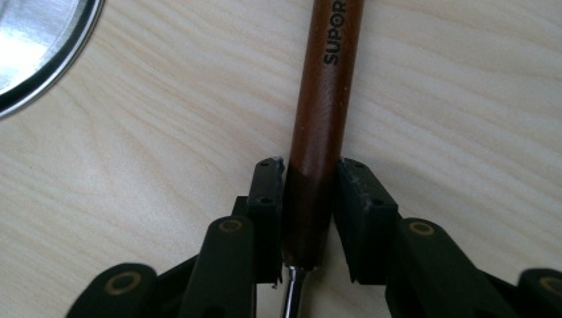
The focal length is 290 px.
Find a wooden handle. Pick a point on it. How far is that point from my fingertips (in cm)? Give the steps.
Where the fingertips would meet: at (303, 175), depth ≈ 11.2 cm
Wooden handle: at (336, 15), depth ≈ 8.3 cm
Forward = object depth - fingertip depth = 8.3 - 11.2 = -2.9 cm
Right of the fingertips ≈ 0.7 cm
Down from the fingertips ≈ -4.8 cm
Distance = √(forward² + right² + down²) = √((-2.9)² + 0.7² + (-4.8)²) = 5.7 cm
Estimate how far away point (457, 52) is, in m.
0.110
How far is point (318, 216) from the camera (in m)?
0.087
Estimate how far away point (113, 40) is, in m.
0.121
